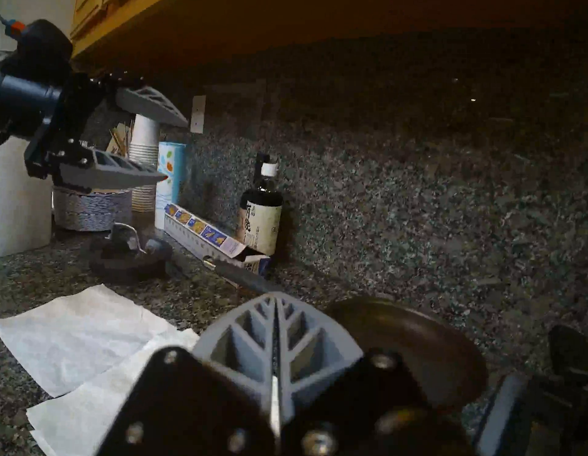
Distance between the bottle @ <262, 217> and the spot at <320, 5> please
They're about 36.0 cm apart.
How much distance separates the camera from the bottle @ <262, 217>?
Somewhere near 55.8 cm.
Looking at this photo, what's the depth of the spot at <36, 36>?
Somewhere near 17.2 cm.
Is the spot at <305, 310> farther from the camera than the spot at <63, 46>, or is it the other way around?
The spot at <63, 46> is further away.
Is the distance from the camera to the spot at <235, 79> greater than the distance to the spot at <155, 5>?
Yep.
